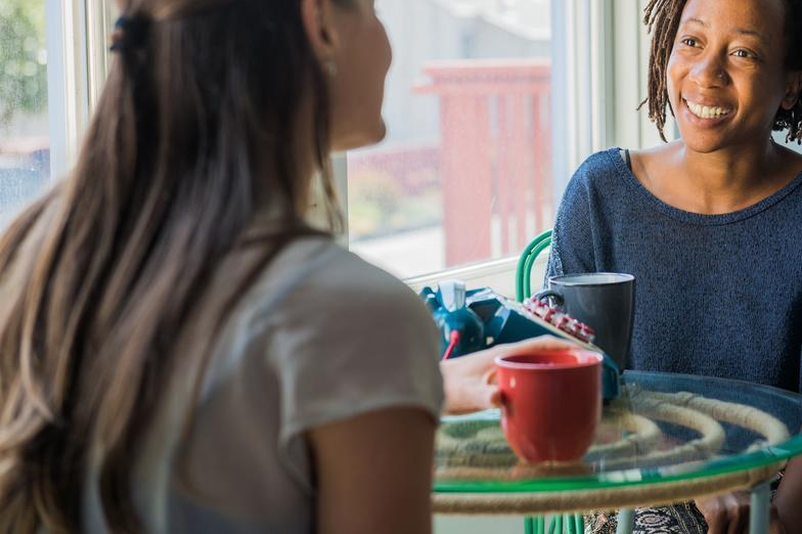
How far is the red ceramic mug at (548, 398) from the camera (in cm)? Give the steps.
Endpoints: (549, 349), (549, 464)
Physical size: about 9.7 cm
Size in the image = 464 - 349 = 115 px
Focal length: about 1190 px
Distance = focal length * physical size / size in the image = 1190 * 9.7 / 115 = 100.4 cm
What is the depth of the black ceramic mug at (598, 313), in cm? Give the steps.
Endpoints: (535, 297), (635, 297)
Physical size: about 10.7 cm
Size in the image = 635 - 535 = 100 px
Distance = focal length * physical size / size in the image = 1190 * 10.7 / 100 = 127.3 cm
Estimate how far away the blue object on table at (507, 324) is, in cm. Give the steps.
Endpoints: (431, 311), (615, 363)
Physical size: about 20.1 cm
Size in the image = sqrt((615 - 431)^2 + (363 - 311)^2) = 191 px
Distance = focal length * physical size / size in the image = 1190 * 20.1 / 191 = 125.2 cm
